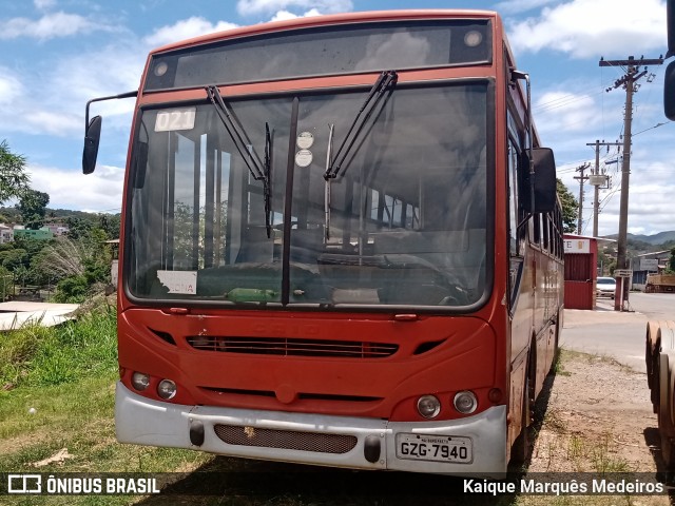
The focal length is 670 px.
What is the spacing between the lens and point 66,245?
51.2m

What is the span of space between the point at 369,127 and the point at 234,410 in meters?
1.92

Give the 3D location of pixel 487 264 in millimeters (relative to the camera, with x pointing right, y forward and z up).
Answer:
(863, 3857, -64)

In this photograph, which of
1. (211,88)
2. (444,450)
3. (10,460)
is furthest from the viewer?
(10,460)

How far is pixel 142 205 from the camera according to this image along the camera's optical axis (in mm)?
4566

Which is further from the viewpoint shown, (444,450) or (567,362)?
(567,362)

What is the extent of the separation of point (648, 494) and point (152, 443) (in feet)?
11.8

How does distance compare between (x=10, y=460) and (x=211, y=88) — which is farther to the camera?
(x=10, y=460)

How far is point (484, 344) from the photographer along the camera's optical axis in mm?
3785

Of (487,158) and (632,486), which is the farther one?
(632,486)

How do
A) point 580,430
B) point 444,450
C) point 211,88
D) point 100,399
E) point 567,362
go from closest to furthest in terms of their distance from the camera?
point 444,450, point 211,88, point 580,430, point 100,399, point 567,362

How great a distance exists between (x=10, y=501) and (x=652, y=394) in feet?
18.7

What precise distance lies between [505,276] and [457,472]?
1135mm

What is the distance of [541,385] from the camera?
23.6 ft

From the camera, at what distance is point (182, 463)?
557cm

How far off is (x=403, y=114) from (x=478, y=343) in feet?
4.70

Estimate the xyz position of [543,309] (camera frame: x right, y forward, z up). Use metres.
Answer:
(2.17, 7.06, -0.59)

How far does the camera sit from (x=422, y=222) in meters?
3.95

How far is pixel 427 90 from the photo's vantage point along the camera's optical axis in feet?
13.3

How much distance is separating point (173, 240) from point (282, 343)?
1057 mm

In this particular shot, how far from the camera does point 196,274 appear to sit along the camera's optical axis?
4383 mm

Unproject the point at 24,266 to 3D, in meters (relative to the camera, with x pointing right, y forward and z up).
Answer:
(-29.78, 63.97, -1.26)

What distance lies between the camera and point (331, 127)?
13.6 ft
